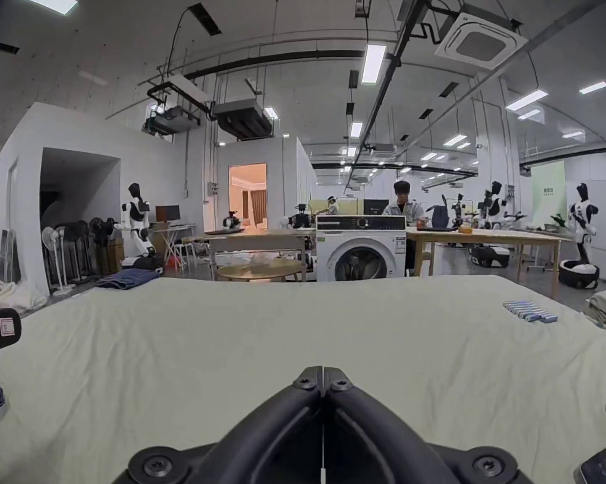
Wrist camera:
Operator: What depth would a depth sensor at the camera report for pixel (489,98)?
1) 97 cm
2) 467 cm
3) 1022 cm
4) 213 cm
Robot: 2
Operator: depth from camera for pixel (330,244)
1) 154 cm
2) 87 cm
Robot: 1
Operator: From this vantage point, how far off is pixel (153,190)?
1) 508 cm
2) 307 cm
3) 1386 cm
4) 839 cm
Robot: 1
